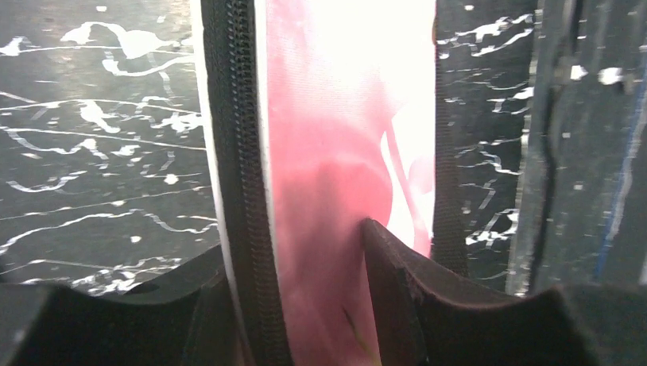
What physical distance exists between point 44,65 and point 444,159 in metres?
0.254

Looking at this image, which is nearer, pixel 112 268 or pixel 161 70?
pixel 161 70

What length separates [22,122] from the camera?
0.188m

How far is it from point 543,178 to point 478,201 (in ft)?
0.210

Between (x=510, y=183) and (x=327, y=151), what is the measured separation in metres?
0.204

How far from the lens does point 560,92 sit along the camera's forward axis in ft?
0.854

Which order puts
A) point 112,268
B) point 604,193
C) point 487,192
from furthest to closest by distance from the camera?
point 604,193 > point 487,192 > point 112,268

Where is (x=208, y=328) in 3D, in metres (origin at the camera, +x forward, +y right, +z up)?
(0.072, -0.024, -0.031)

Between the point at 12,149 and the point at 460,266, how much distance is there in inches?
12.72

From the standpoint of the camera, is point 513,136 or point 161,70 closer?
point 161,70

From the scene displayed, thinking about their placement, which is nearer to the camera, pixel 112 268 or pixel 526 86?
pixel 112 268

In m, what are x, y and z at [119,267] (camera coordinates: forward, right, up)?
(0.229, -0.137, -0.057)

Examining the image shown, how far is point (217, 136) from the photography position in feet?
0.272

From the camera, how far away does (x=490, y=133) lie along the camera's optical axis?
0.255m

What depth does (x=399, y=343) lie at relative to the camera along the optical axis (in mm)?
84

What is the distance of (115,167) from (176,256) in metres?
0.070

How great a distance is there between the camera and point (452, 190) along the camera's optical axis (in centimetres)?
26.5

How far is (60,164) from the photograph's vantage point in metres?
0.199

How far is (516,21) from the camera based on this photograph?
22.9 centimetres

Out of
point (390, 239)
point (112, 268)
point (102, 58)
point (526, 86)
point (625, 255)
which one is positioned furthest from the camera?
point (625, 255)

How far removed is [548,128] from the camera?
0.884ft

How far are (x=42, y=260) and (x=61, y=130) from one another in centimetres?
8.8

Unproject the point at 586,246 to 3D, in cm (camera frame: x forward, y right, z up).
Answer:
(32.0, 24.5, -5.9)
